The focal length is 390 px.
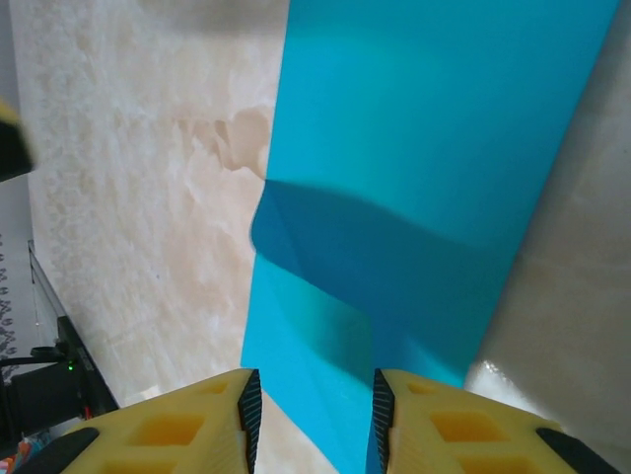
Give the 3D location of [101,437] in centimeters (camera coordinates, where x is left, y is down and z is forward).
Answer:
(3.5, 3.2, 6.2)

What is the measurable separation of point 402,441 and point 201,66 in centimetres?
17.2

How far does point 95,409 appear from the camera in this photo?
40.6 cm

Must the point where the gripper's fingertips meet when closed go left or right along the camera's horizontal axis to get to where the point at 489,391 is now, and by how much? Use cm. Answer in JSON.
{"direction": "right", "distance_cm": 4.5}

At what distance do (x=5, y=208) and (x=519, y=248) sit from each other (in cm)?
71.1

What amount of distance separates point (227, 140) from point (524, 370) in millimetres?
140

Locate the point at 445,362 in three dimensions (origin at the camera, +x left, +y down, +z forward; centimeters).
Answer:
(-3.6, 3.4, 10.8)

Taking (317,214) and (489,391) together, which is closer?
(489,391)

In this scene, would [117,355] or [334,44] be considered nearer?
[334,44]

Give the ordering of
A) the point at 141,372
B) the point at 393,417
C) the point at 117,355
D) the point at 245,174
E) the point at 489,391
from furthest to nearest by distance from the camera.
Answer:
the point at 117,355
the point at 141,372
the point at 245,174
the point at 489,391
the point at 393,417

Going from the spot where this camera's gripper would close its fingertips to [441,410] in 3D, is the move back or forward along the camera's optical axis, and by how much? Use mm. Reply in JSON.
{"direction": "back", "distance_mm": 23}

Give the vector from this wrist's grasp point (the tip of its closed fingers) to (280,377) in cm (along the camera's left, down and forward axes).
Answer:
(1.6, 2.3, 7.3)

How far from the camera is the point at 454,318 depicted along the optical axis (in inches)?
4.11

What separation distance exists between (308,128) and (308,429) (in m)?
0.118

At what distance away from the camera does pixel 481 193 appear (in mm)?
94

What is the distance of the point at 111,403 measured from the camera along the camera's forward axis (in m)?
0.378

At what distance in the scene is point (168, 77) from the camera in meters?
0.202

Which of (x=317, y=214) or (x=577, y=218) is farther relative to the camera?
(x=317, y=214)

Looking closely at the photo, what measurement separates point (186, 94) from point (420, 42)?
12.9 centimetres

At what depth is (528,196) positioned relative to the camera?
0.284ft

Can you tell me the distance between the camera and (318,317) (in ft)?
0.471

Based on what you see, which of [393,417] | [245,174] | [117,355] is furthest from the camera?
[117,355]

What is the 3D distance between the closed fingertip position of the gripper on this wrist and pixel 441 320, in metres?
0.039

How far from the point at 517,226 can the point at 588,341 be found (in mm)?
28

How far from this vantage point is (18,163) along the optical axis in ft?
0.357

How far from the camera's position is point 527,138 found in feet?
0.279

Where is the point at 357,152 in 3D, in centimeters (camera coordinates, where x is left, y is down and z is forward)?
(-1.3, -2.7, 12.0)
